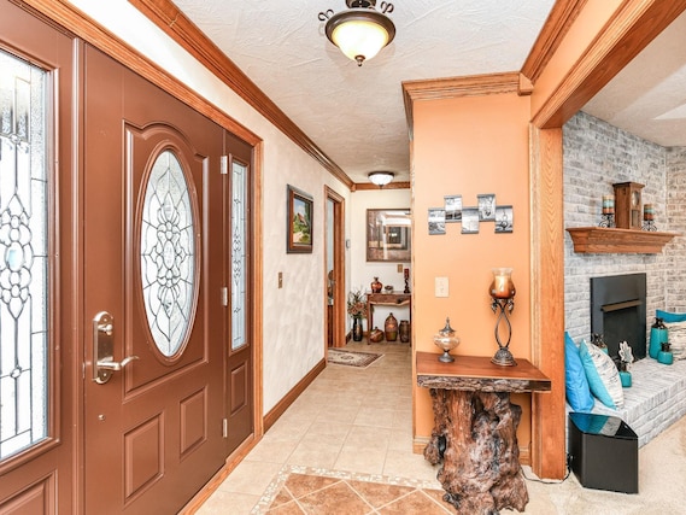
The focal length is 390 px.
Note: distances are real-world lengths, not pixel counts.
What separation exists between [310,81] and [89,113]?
4.97ft

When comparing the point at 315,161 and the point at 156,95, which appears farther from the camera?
the point at 315,161

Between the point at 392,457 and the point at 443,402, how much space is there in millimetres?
573

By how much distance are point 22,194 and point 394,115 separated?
267cm

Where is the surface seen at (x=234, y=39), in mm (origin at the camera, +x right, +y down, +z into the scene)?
(-579, -1162, 2074)

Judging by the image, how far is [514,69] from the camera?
246 cm

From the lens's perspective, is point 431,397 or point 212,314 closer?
point 212,314

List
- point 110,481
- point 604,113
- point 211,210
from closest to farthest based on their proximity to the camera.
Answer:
1. point 110,481
2. point 211,210
3. point 604,113

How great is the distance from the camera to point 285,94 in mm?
2819

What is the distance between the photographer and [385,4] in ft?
5.68

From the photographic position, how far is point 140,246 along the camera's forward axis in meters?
1.70

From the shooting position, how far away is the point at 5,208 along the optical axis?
1170mm

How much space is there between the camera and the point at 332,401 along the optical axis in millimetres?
3675

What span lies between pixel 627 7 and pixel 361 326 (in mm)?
5316

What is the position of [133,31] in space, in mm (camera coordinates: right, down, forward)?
(-889, -954, 1642)

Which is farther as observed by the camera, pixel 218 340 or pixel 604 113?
pixel 604 113

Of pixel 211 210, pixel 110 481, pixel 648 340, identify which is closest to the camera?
pixel 110 481

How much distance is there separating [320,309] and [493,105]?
2.81m

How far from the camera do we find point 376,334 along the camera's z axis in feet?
19.6

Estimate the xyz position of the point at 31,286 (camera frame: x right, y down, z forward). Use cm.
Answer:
(-100, 9, 125)

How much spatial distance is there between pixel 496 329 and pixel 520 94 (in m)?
1.54

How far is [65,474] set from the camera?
135 centimetres

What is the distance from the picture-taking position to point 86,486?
1.42 m
